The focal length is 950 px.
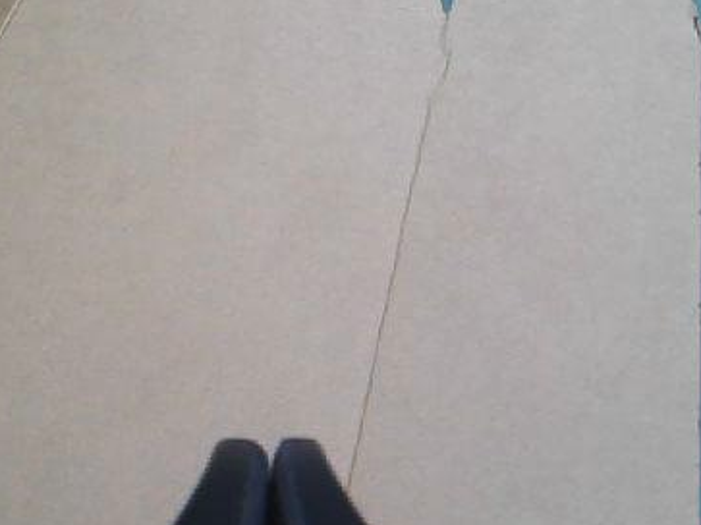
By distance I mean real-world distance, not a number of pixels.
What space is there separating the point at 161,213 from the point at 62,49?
0.105m

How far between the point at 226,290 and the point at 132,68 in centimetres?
12.1

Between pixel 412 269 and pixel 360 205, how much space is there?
33 mm

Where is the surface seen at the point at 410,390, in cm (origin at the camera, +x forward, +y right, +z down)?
(30.7, 1.9, 4.1)

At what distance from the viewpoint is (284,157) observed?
364mm

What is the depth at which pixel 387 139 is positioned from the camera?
36.8cm

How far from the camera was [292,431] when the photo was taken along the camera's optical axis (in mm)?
299

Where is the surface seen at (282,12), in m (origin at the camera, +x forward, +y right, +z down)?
(0.411, -0.029, -0.108)

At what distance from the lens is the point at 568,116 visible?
14.67 inches

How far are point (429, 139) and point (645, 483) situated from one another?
14.7cm

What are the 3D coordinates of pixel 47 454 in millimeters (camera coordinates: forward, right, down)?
(294, -95, 61)

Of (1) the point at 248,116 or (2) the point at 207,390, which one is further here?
(1) the point at 248,116

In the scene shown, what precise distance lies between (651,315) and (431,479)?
0.305 feet

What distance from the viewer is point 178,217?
34.7 cm

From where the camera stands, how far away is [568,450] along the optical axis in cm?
29.5

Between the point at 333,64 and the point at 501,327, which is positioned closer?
the point at 501,327

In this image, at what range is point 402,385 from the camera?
1.010ft

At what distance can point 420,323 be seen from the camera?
0.321 metres

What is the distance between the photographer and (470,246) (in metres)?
0.339

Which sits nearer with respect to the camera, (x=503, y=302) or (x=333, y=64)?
(x=503, y=302)

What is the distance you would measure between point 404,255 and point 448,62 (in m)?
0.097
